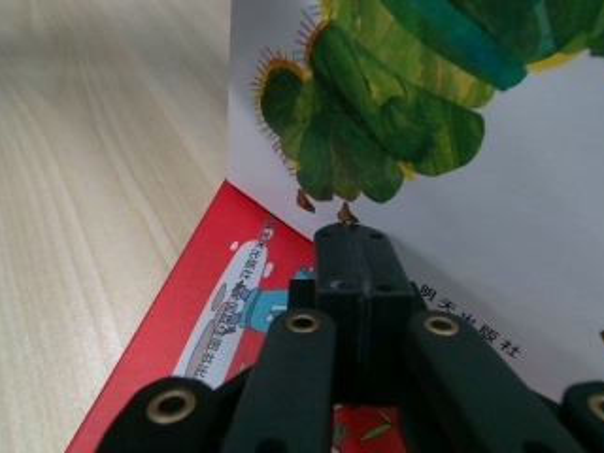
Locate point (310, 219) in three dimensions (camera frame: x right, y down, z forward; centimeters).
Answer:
(0.2, -0.2, 10.4)

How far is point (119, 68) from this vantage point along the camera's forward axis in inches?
7.71

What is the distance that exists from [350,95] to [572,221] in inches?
1.72

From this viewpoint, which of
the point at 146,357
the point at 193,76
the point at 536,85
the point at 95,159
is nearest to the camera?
the point at 536,85

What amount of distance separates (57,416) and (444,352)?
9.8 centimetres

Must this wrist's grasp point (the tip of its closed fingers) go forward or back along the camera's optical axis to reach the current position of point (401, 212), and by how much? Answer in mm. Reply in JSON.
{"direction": "back", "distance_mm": 29}

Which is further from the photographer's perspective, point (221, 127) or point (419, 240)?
point (221, 127)

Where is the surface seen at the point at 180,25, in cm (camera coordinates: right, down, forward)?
(-6.5, -10.7, 21.9)

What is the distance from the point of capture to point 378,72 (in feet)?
0.237

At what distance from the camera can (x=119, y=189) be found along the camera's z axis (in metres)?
0.150

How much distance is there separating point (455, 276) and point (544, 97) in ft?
0.122

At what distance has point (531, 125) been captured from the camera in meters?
0.060

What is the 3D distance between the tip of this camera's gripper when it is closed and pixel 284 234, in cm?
2.0

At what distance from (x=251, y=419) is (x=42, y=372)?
91 mm

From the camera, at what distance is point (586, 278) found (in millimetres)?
65

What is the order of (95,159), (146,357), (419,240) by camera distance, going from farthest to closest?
(95,159)
(146,357)
(419,240)

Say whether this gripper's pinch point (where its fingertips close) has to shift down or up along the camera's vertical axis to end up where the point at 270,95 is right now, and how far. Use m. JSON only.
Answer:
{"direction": "up", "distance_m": 0.036}

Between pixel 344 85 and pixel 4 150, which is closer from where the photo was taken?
pixel 344 85

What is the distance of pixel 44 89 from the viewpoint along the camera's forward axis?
0.612ft

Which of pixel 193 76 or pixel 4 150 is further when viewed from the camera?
pixel 193 76

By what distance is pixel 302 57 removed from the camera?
0.081 m

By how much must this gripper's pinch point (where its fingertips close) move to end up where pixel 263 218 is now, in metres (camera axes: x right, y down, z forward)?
(-0.022, -0.009, 0.017)

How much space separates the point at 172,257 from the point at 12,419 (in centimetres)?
5.8

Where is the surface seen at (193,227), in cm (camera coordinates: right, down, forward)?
(-3.7, 0.0, 13.9)

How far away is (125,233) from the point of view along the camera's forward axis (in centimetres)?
13.8

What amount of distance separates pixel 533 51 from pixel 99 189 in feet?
0.461

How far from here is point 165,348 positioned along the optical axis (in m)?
0.105
